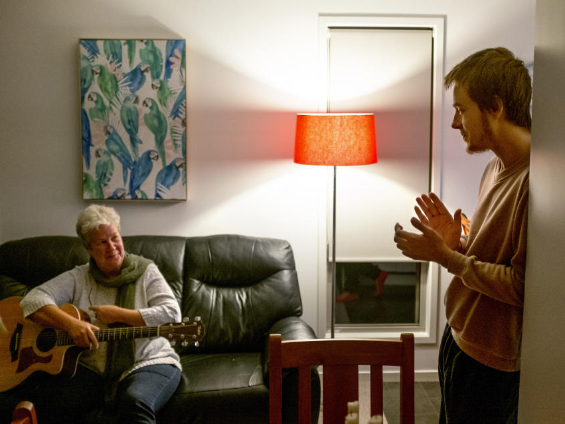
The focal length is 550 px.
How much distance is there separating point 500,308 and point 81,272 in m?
1.88

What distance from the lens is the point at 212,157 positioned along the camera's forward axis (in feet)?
10.6

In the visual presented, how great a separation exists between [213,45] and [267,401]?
196 centimetres

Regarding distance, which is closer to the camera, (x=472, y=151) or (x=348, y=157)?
(x=472, y=151)

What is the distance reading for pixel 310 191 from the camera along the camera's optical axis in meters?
3.27

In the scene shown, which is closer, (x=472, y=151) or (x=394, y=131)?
(x=472, y=151)

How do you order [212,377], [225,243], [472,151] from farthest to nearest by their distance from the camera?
[225,243]
[212,377]
[472,151]

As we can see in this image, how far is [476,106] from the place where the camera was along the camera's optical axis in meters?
1.41

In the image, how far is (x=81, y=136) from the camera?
3.16 meters

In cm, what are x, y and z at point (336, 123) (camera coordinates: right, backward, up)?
(27, -280, 45)

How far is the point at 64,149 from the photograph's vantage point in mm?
3185

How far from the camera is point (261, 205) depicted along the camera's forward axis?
3.27 meters

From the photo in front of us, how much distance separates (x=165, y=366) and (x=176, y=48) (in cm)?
175

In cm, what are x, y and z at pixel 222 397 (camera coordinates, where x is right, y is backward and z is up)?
(-26, -240, -81)

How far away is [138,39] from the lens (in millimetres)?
3097

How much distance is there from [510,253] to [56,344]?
1.87 metres

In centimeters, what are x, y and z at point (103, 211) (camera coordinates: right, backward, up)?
(-81, -249, 0)

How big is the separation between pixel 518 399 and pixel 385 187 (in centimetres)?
200

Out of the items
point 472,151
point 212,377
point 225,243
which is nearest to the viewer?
point 472,151

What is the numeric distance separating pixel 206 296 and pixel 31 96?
1.54 m

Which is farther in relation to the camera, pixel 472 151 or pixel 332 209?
pixel 332 209

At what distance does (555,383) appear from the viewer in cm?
102

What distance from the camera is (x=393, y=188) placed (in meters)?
3.28
